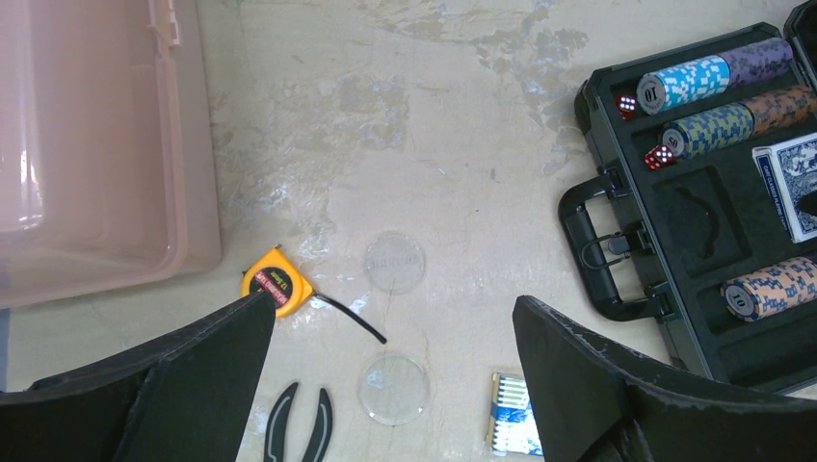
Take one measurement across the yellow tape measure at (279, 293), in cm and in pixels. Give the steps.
Physical size ~ 5.7 cm
Endpoints: (254, 265), (294, 310)
Apparent size = sqrt((294 - 254)**2 + (310 - 265)**2) = 60 px
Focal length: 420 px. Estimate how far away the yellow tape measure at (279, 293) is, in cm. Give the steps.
Depth = focal length * physical size / apparent size = 420 * 5.7 / 60 = 39.9 cm
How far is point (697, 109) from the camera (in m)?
0.395
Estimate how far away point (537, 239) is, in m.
0.424
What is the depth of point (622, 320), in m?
0.393
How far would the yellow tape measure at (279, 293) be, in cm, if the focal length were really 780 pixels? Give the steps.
Depth = focal length * physical size / apparent size = 780 * 5.7 / 60 = 74.1 cm
